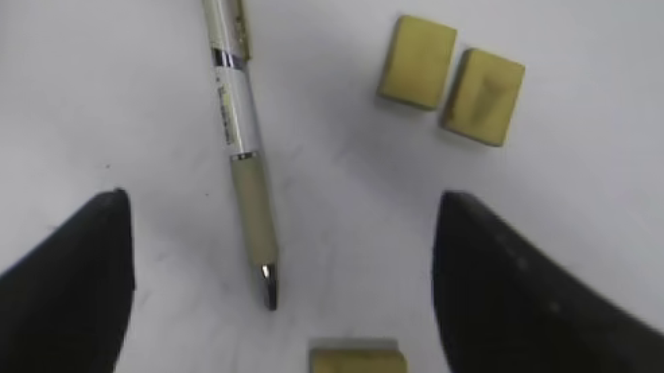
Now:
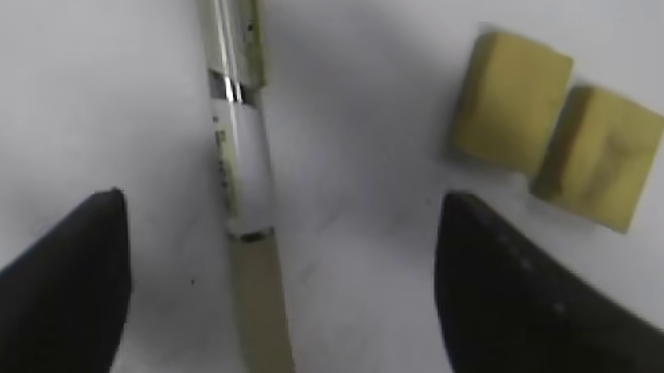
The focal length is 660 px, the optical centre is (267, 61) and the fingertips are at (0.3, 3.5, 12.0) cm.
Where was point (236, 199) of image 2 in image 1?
[233, 132]
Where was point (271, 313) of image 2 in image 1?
[260, 205]
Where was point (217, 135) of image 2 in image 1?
[219, 90]
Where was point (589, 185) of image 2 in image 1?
[473, 115]
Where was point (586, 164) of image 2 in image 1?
[470, 101]
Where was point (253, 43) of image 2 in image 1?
[241, 30]
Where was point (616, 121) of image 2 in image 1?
[488, 70]
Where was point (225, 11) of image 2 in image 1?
[220, 9]
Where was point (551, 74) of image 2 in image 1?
[443, 41]
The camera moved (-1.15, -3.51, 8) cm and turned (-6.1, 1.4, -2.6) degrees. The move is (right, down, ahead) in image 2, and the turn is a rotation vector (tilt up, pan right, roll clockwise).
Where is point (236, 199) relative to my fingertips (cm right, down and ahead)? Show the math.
In image 1: (233, 132)
Lens distortion: small
Corrected for the turn = (233, 132) rotated by (6.1, -1.4, 2.6) degrees = (215, 60)
Parallax in y = 60 − 199 = -139 px
Pixels from centre = 60 − 61 = -1 px
Depth = (focal length × move down − pixels from centre × move ahead) ÷ parallax = (660 × (-3.51) − (-1) × 8) ÷ (-139) = (-2316.6 − (-8)) ÷ (-139) = -2308.6 ÷ (-139) = 16.6 cm
Right of the camera = (x − centre x) × depth ÷ focal length = (236 − 267) × 16.6 ÷ 660 = -0.8 cm
Down from the camera = (y − centre y) × depth ÷ focal length = (199 − 61) × 16.6 ÷ 660 = 3.5 cm
From the fingertips = (right, down, depth) − fingertips = (-0.8, 3.5, 16.6) − (0.3, 3.5, 12.0) = (-1.1, 0.0, 4.6) cm
If I closed now, would that point be between the fingertips? no
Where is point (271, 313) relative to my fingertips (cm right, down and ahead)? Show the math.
In image 1: (260, 205)
Lens distortion: small
Corrected for the turn = (260, 205) rotated by (6.1, -1.4, 2.6) degrees = (239, 132)
Parallax in y = 132 − 313 = -181 px
Pixels from centre = 132 − 61 = 71 px
Depth = (focal length × move down − pixels from centre × move ahead) ÷ parallax = (660 × (-3.51) − 71 × 8) ÷ (-181) = (-2316.6 − 568) ÷ (-181) = -2884.6 ÷ (-181) = 15.9 cm
Right of the camera = (x − centre x) × depth ÷ focal length = (271 − 267) × 15.9 ÷ 660 = 0.1 cm
Down from the camera = (y − centre y) × depth ÷ focal length = (313 − 61) × 15.9 ÷ 660 = 6.1 cm
From the fingertips = (right, down, depth) − fingertips = (0.1, 6.1, 15.9) − (0.3, 3.5, 12.0) = (-0.2, 2.6, 3.9) cm
If I closed now, would that point be between the fingertips? no
